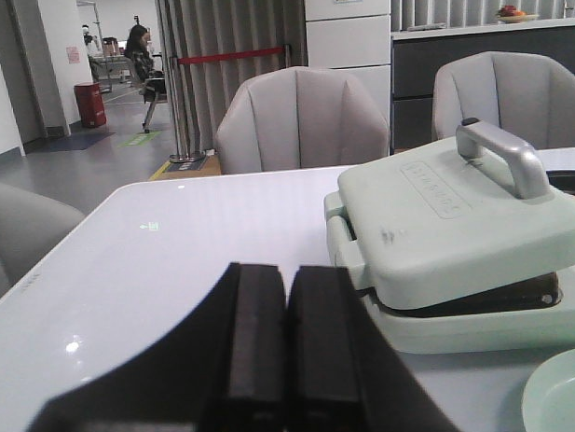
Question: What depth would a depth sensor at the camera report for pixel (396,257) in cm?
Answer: 35.1 cm

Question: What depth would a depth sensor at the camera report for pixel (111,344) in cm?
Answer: 45.1 cm

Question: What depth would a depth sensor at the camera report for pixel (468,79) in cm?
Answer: 130.2 cm

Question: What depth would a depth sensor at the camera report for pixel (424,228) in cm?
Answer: 37.3 cm

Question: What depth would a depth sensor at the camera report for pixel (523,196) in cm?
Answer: 36.2 cm

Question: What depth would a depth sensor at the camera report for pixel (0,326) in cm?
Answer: 49.6 cm

